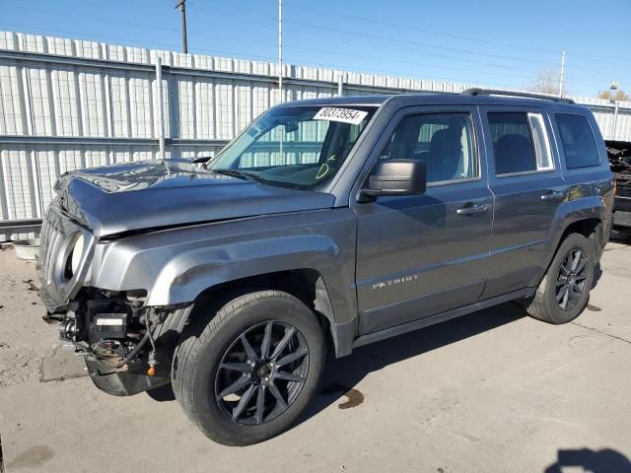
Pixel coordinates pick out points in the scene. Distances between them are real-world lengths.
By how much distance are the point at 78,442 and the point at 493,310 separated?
13.3 feet

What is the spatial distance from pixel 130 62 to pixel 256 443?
6.52 m

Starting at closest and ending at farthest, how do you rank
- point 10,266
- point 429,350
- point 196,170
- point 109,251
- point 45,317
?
point 109,251 < point 45,317 < point 196,170 < point 429,350 < point 10,266

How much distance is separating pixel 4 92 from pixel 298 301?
625cm

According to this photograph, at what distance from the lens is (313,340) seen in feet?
9.85

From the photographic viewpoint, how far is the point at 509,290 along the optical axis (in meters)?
4.26

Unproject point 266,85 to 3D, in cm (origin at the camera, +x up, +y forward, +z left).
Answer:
(273, 902, 88)

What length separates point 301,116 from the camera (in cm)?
378

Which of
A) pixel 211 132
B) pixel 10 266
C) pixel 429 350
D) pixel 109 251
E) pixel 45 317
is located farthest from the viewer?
pixel 211 132

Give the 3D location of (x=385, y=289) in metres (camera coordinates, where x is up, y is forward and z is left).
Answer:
(-0.34, 3.26, -0.45)

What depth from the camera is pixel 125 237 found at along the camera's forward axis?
2.44 m

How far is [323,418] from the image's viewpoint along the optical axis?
10.6 feet

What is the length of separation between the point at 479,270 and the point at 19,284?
191 inches

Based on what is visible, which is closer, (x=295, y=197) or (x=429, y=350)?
(x=295, y=197)

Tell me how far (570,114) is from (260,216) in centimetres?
350

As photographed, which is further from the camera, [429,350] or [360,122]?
[429,350]

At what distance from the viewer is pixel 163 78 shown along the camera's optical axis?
7.95 metres

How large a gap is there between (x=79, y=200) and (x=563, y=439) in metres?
3.19

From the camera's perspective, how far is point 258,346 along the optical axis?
2.88 metres

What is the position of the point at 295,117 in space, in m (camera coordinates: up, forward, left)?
(0.91, 3.82, 0.15)

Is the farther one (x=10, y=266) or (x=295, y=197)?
(x=10, y=266)

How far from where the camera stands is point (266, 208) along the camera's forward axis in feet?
9.16

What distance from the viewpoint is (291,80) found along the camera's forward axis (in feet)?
30.2
